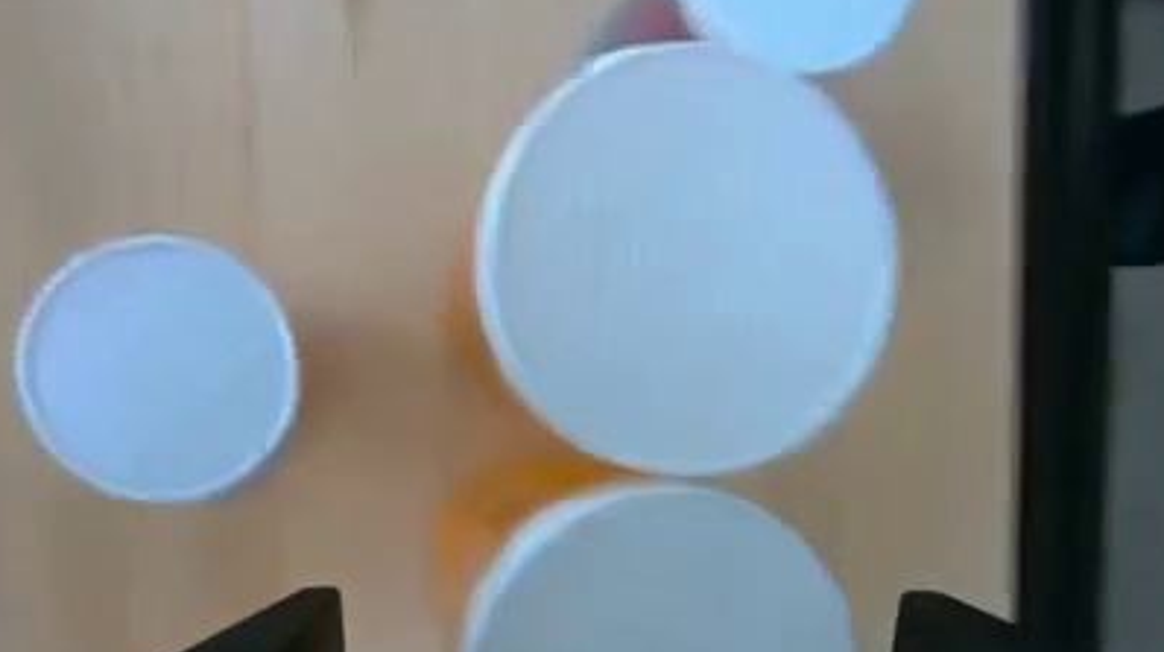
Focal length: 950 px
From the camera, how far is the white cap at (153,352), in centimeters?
8.4cm
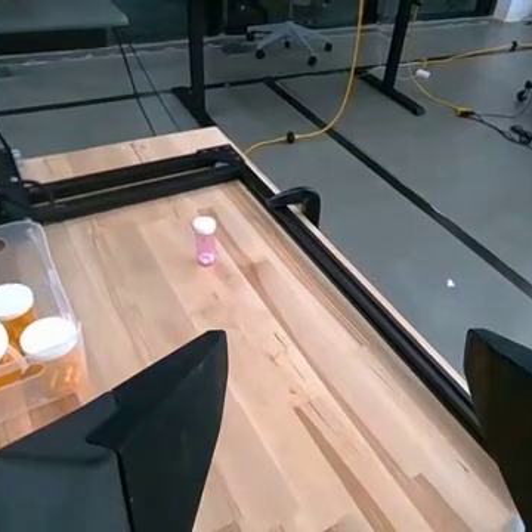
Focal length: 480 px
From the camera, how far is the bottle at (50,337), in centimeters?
42.9cm
